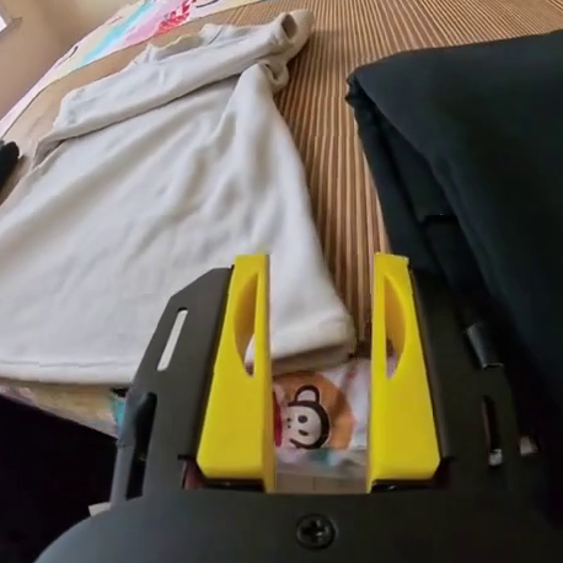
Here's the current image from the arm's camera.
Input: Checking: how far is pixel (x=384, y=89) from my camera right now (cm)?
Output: 21.7cm
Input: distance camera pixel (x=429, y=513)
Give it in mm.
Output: 45mm
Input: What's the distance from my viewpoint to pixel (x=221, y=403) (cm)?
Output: 7.4cm
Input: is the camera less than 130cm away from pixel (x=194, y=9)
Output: yes
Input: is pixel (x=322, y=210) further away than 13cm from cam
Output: yes
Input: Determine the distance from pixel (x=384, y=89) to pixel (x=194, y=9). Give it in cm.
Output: 89.9cm
